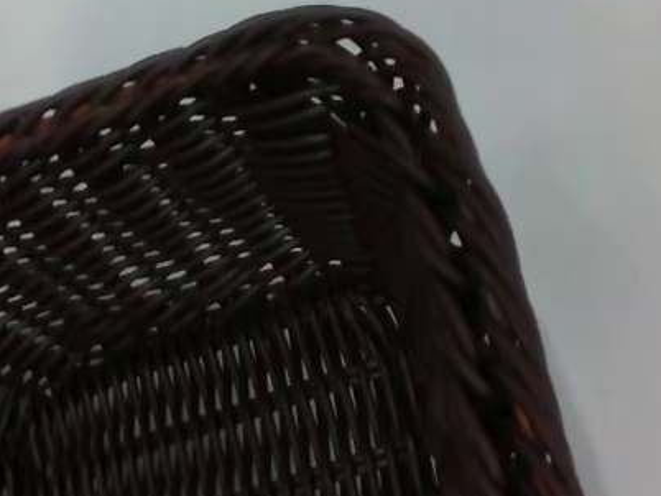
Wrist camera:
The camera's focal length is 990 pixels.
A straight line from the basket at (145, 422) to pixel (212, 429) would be 2.3 cm long.
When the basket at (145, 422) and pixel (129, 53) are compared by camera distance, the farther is pixel (129, 53).
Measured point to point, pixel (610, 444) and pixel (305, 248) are 11.7 cm apart.
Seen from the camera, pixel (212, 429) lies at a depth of 32.8 cm.
